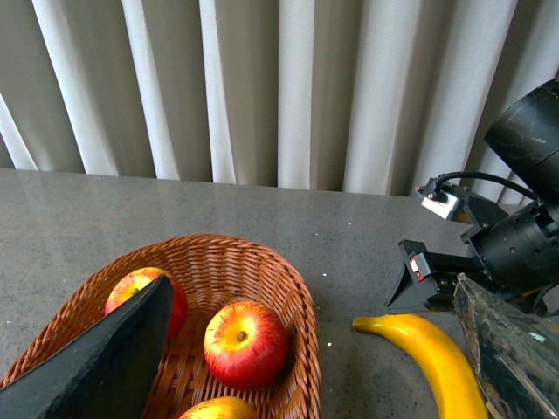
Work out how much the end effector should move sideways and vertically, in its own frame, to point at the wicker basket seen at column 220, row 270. left: 78mm, down: 193mm
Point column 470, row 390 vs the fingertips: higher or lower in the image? lower
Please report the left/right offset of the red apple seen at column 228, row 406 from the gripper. left: 42mm
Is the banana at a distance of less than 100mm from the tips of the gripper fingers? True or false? false
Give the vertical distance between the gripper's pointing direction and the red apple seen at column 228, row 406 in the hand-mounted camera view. down: 152mm
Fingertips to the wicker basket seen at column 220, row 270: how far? 322mm
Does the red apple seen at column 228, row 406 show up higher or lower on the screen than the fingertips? lower
